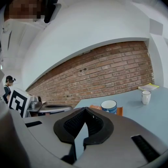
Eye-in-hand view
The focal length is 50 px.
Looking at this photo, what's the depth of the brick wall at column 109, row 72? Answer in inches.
23.0 in
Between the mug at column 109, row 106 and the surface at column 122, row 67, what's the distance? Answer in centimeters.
57.6 cm
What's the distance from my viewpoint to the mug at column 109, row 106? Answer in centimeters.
20.4 cm
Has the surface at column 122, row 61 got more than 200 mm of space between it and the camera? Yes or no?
Yes
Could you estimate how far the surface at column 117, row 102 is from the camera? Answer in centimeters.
42.8 cm
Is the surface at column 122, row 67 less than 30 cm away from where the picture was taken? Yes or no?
No
